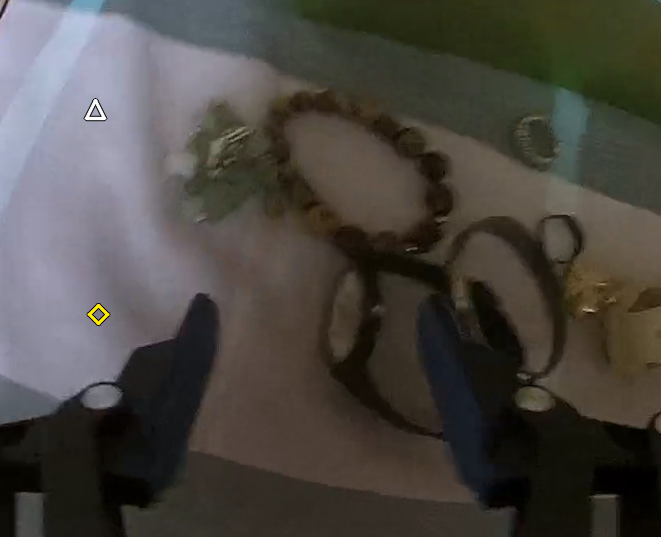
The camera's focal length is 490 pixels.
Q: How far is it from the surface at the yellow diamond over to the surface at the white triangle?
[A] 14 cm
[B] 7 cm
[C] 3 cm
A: B
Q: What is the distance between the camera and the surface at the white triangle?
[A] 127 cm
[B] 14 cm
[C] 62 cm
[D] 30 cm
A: B
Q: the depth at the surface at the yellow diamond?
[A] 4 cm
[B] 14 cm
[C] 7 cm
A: B
